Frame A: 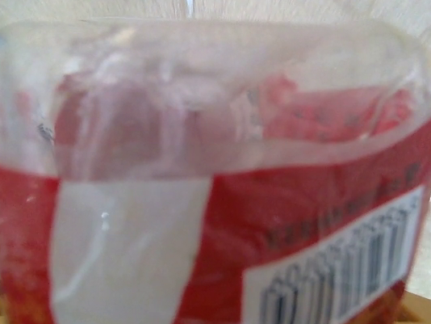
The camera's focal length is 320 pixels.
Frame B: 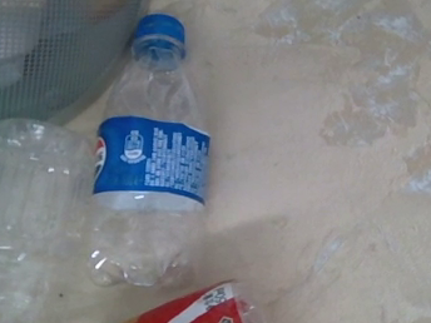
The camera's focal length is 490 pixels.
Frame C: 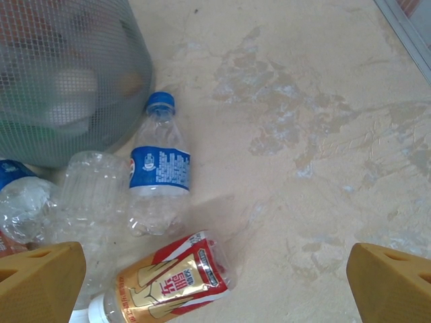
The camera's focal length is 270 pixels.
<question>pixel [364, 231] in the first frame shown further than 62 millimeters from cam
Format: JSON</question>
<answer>{"result": true}</answer>
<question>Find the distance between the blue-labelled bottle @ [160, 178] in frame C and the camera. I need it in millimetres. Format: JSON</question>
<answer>{"result_mm": 256}</answer>
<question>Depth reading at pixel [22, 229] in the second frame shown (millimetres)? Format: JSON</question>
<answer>{"result_mm": 250}</answer>
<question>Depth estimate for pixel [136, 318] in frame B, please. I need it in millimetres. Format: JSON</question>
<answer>{"result_mm": 242}</answer>
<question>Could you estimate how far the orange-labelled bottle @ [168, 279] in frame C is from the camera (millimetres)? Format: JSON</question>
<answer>{"result_mm": 218}</answer>
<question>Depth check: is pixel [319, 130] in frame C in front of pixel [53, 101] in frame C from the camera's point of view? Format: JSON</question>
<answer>{"result": false}</answer>
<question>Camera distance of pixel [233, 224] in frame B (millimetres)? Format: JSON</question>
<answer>{"result_mm": 291}</answer>
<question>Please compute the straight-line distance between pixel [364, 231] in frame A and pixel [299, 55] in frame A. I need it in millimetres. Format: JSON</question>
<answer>{"result_mm": 58}</answer>
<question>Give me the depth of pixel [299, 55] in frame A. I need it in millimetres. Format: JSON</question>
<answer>{"result_mm": 97}</answer>
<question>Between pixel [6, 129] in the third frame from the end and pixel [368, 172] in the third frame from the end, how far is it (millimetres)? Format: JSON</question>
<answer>{"result_mm": 127}</answer>
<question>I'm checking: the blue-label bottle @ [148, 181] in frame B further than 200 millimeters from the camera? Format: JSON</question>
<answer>{"result": true}</answer>
